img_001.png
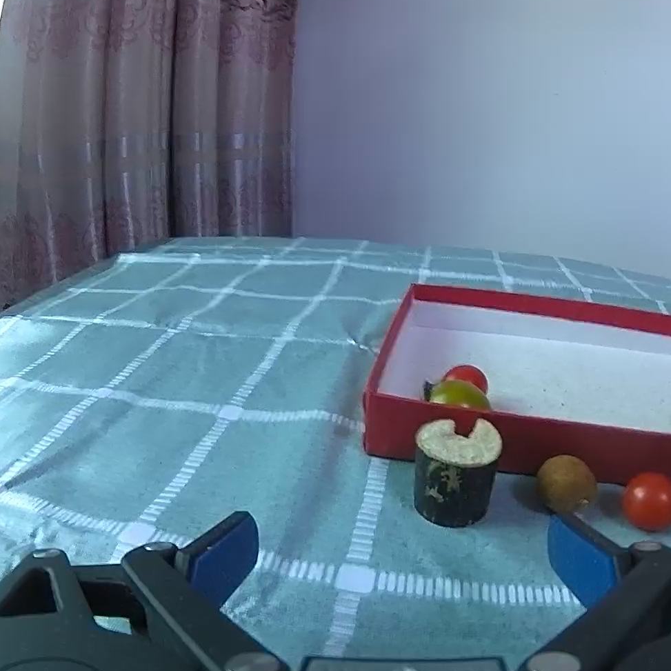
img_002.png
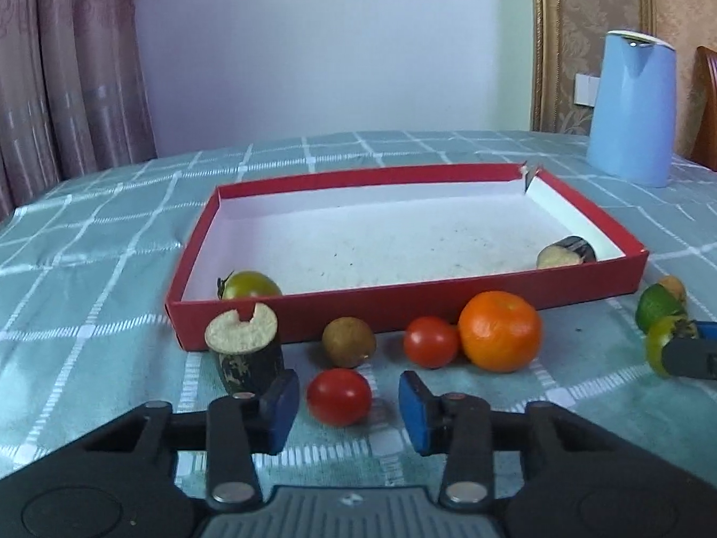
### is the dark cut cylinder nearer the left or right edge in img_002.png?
left

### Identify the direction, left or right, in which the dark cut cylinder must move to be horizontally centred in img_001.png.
left

